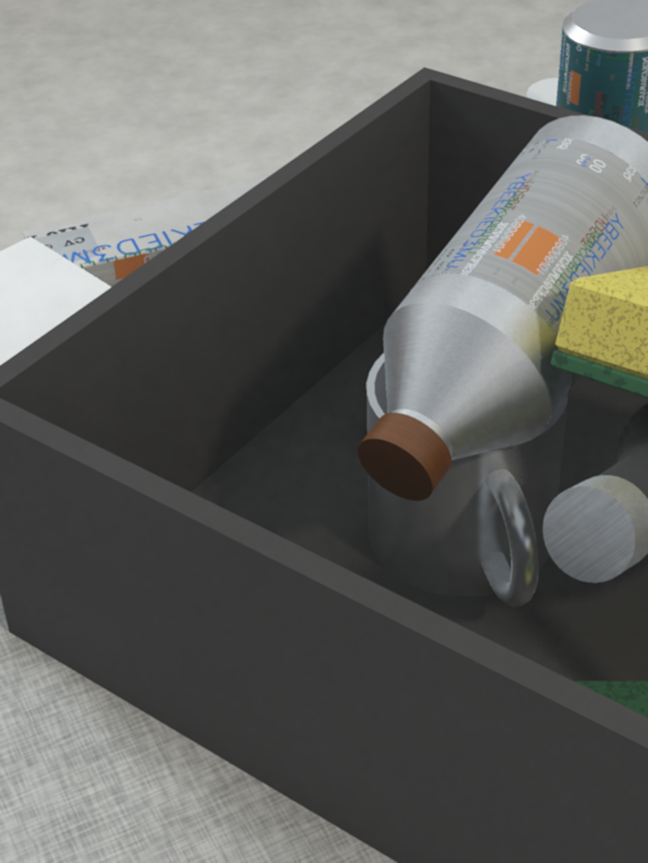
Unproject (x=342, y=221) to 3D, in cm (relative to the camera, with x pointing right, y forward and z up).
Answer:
(0.8, 67.5, 9.5)

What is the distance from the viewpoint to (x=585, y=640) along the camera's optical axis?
582 mm

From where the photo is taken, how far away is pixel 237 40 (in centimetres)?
274.8

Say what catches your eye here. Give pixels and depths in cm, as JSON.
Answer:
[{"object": "bottle", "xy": [505, 303], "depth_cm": 51.4}]

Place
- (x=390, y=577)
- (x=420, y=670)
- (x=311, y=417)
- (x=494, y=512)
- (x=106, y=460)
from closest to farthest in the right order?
(x=420, y=670)
(x=106, y=460)
(x=494, y=512)
(x=390, y=577)
(x=311, y=417)

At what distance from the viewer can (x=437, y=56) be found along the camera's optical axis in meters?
2.677

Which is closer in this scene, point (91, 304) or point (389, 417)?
point (389, 417)

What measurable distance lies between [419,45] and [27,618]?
2.283 meters

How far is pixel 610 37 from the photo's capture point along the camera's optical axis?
2.266 feet

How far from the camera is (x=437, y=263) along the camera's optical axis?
1.775 ft

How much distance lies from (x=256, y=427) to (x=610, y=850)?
29.8cm

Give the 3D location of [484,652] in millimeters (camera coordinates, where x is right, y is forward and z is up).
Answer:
(46, 425, -63)

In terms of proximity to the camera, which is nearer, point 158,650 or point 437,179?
point 158,650

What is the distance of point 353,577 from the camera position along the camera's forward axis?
449mm

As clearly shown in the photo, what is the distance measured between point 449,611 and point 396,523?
4.1 cm

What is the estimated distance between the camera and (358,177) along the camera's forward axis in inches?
26.47

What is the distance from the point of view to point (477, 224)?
0.545 m
